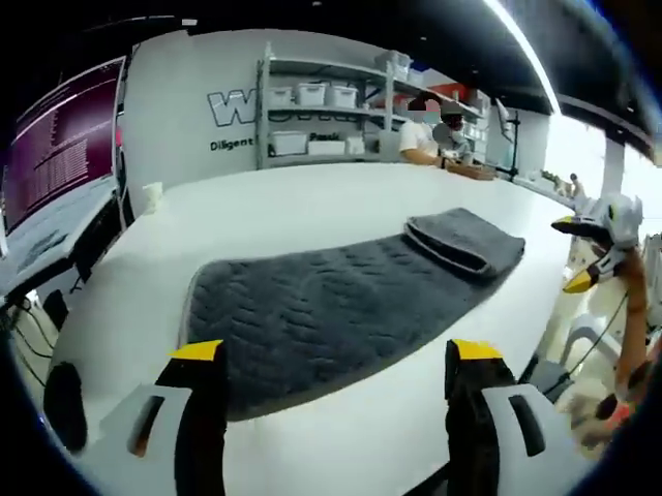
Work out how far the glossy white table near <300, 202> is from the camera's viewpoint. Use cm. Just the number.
51.7
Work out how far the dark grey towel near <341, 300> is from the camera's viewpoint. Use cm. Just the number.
20.2
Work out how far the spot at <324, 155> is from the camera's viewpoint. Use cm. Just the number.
240.5
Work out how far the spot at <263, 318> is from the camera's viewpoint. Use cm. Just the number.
17.5
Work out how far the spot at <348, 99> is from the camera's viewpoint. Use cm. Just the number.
204.6
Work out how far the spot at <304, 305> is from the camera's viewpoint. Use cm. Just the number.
19.3
